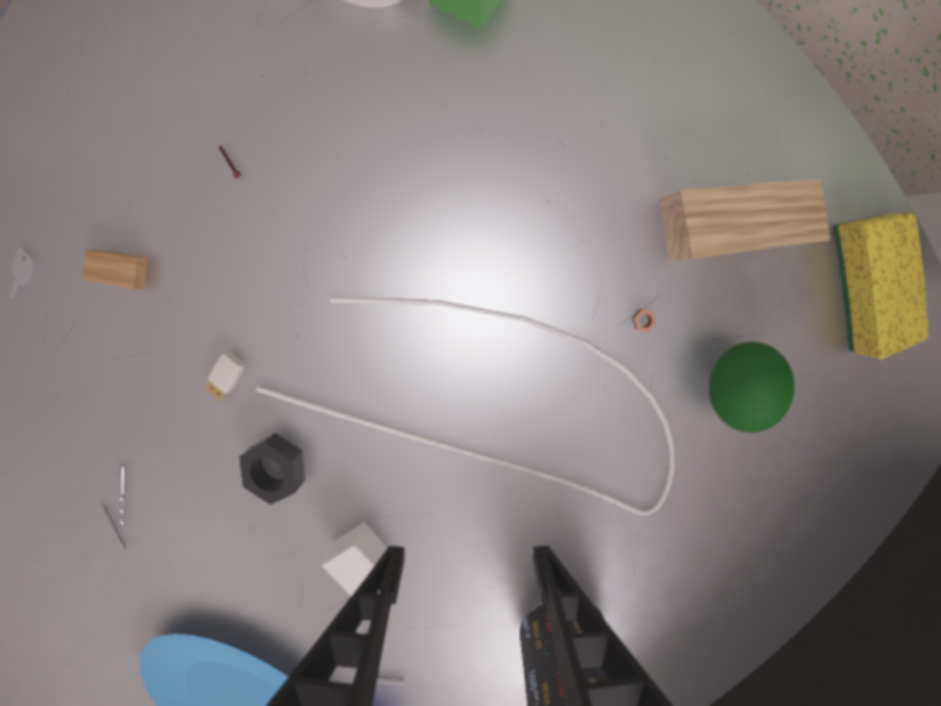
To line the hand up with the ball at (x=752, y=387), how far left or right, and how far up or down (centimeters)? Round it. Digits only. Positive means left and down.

-16, -3

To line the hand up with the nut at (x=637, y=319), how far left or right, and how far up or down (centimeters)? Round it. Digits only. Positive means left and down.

-10, -6

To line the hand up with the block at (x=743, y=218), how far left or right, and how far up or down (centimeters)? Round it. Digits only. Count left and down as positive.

-16, -12

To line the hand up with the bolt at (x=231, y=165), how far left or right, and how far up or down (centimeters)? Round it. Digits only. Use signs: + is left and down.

15, -16

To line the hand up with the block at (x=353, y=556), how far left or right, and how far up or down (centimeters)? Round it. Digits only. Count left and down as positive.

7, 9

